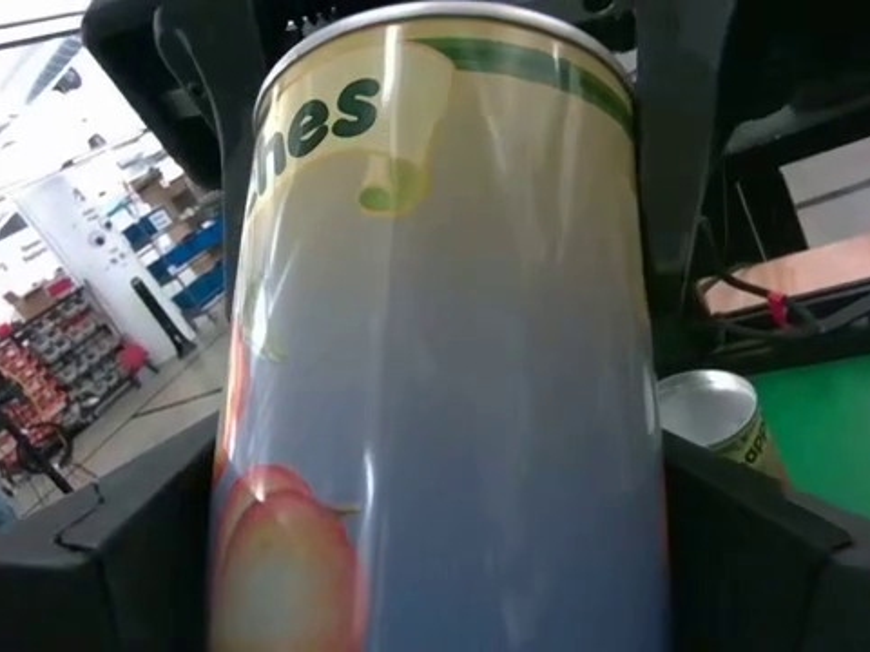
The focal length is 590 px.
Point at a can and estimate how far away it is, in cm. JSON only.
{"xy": [439, 491], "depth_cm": 6.3}
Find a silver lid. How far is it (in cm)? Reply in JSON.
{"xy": [564, 28], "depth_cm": 8.2}
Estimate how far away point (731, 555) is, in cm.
7.0
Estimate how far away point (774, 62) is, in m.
0.117
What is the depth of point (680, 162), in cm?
8.6
